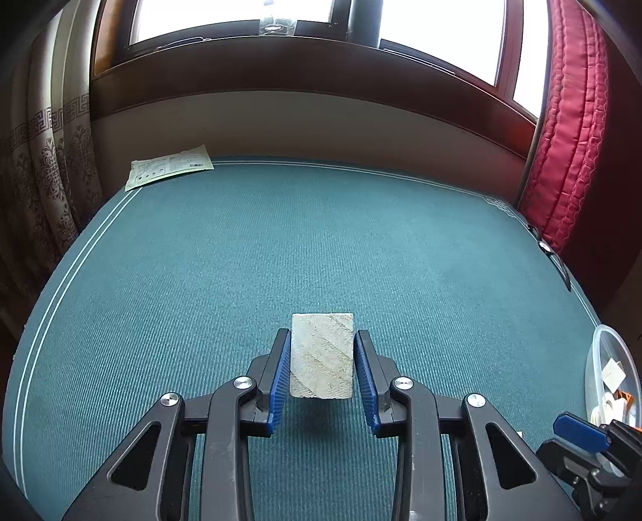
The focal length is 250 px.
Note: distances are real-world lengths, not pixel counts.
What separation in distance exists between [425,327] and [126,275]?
258mm

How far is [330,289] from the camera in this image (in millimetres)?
196

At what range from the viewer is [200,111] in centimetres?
35.1

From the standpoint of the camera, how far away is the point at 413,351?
0.162 meters

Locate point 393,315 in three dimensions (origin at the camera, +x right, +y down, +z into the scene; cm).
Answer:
(5.6, 3.5, 18.5)

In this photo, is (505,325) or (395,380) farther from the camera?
(505,325)

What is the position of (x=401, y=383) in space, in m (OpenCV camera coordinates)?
(0.028, 0.040, 0.077)

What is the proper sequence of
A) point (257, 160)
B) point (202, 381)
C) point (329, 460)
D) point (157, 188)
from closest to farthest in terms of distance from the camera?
point (329, 460) → point (202, 381) → point (157, 188) → point (257, 160)

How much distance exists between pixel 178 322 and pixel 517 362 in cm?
28.1

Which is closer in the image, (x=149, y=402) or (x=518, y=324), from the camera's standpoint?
(x=149, y=402)

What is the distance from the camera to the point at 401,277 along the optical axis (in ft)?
0.712

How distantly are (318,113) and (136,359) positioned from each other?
1.481 ft

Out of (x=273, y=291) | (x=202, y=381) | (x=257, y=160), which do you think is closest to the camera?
(x=202, y=381)

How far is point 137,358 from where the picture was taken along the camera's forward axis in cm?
12.4

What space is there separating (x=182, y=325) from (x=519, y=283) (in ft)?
1.190

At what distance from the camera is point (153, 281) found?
17.2 cm

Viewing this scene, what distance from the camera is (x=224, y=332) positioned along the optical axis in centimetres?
15.4

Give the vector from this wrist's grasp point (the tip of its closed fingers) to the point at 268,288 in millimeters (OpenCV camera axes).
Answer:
(-40, -21, 56)

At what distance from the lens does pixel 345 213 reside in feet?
0.925

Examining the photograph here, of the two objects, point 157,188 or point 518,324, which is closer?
point 518,324

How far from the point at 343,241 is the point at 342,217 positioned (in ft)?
0.151

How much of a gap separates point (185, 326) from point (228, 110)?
0.401 meters

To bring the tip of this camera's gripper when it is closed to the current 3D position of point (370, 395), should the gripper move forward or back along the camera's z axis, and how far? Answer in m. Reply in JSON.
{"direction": "back", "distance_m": 0.054}

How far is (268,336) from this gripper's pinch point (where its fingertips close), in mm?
45

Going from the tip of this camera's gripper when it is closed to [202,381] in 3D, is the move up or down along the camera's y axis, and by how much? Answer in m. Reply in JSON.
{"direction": "down", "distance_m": 0.032}

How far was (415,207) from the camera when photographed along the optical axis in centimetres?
32.7

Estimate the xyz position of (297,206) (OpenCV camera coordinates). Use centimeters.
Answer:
(-2.8, -7.4, 27.8)
